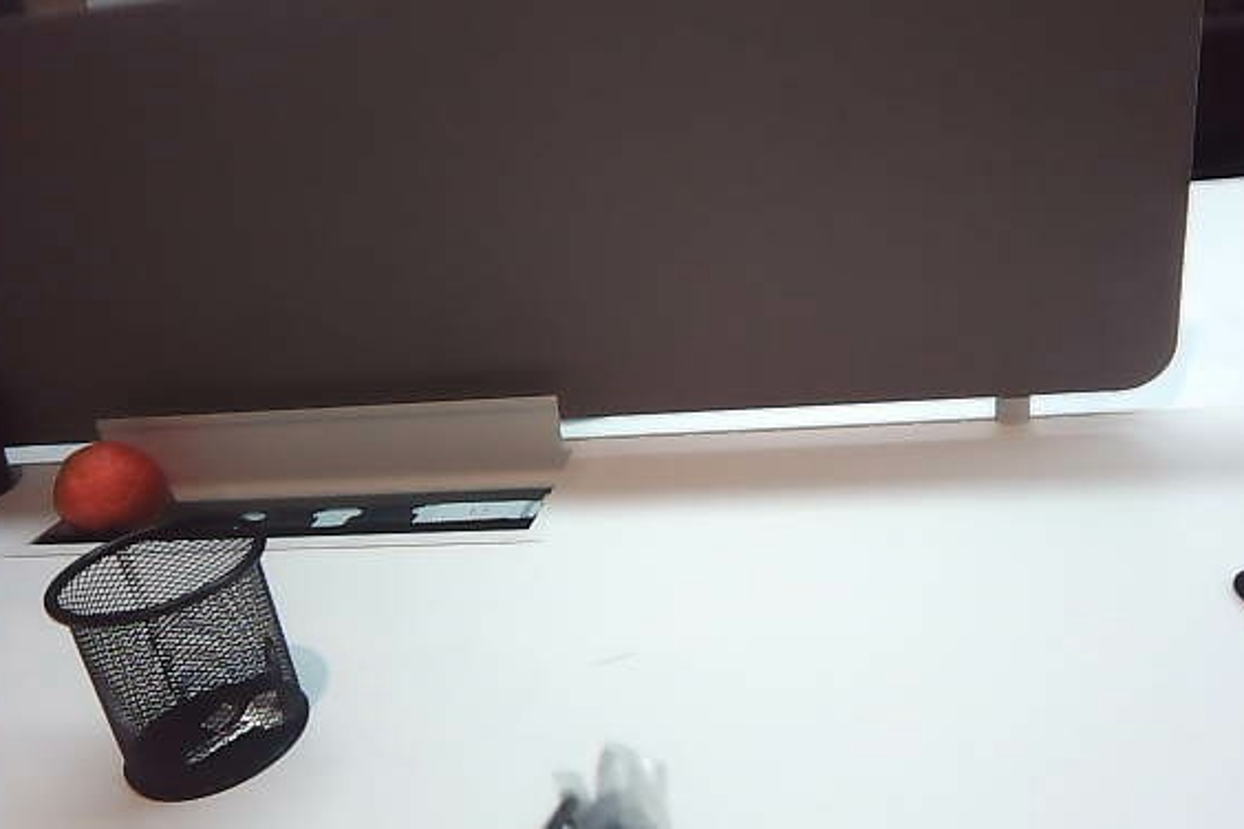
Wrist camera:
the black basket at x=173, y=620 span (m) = 0.13
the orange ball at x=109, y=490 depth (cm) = 72
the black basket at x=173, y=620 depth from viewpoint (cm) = 43
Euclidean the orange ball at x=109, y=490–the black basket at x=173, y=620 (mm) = 351
